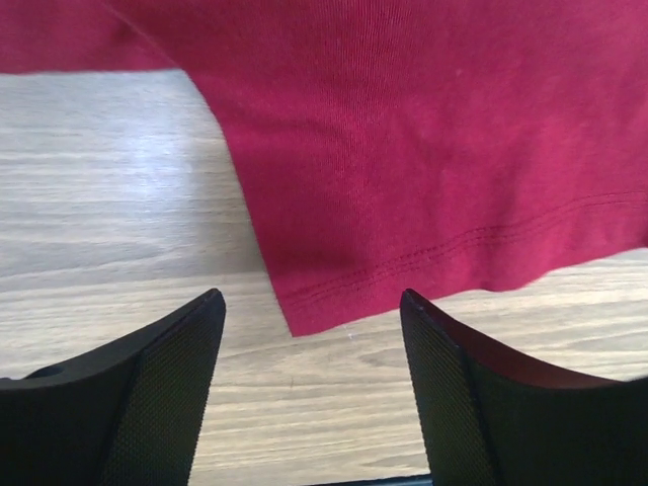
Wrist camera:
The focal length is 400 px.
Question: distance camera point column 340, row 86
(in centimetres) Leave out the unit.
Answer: 13.5

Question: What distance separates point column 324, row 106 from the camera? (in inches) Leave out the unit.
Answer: 5.4

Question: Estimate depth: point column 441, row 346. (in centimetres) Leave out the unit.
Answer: 9.9

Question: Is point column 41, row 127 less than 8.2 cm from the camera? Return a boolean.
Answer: false

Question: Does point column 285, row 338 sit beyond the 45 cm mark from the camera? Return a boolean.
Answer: false

